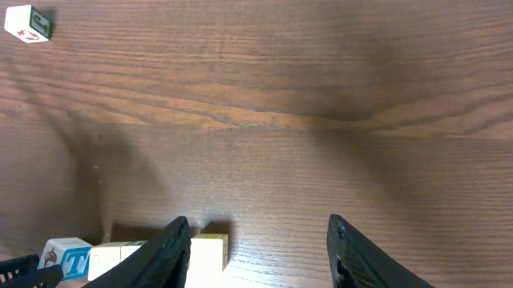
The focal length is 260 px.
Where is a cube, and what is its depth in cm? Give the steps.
Location: (66, 251)
Opposite edges: (43, 250), (88, 265)
Size in the image = √((88 - 43)² + (265 - 250)²) = 47 px
Real size ≈ 4.6 cm
Depth = focal length × real size / size in the image = 260 × 4.6 / 47 = 25.4 cm
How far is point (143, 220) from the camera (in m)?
0.274
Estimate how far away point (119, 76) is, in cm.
30.9
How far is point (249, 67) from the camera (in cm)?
29.8
